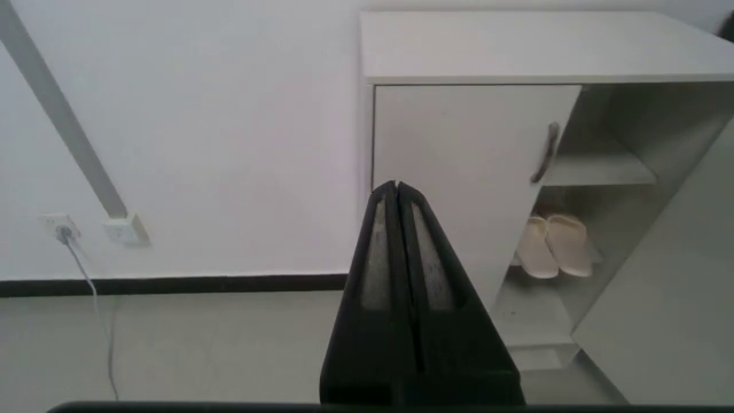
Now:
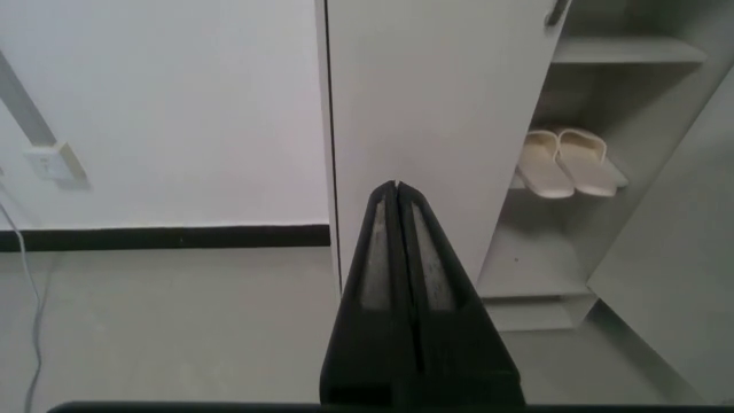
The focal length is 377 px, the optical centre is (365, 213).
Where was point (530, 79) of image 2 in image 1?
[521, 214]
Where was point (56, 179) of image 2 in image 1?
[127, 243]
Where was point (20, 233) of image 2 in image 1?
[91, 281]
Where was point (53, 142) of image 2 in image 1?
[126, 215]
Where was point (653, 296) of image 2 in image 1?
[622, 353]
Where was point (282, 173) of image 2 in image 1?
[315, 235]
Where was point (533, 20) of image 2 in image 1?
[523, 181]
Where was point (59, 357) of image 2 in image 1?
[133, 392]
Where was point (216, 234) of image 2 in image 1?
[255, 281]
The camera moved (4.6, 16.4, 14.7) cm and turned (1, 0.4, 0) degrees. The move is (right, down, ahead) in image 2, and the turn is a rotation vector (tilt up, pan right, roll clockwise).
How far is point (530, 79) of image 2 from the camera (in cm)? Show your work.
In image 1: (521, 214)
Lens distortion: small
Without the rotation = (521, 214) rotated by (-1, -0.4, 0) degrees = (518, 221)
Disparity in y = 221 − 79 = 142 px
Pixels from centre = 221 − 213 = 8 px
Depth = (focal length × move down − pixels from centre × move ahead) / disparity = (377 × 16.4 − 8 × 14.7) / 142 = (6182.8 − 117.6) / 142 = 6065.2 / 142 = 42.7 cm
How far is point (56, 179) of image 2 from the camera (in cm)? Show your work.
In image 1: (127, 243)
Lens distortion: small
Without the rotation = (127, 243) rotated by (-1, -0.4, 0) degrees = (123, 250)
Disparity in y = 250 − 179 = 71 px
Pixels from centre = 250 − 213 = 37 px
Depth = (focal length × move down − pixels from centre × move ahead) / disparity = (377 × 16.4 − 37 × 14.7) / 71 = (6182.8 − 543.9) / 71 = 5638.9 / 71 = 79.4 cm
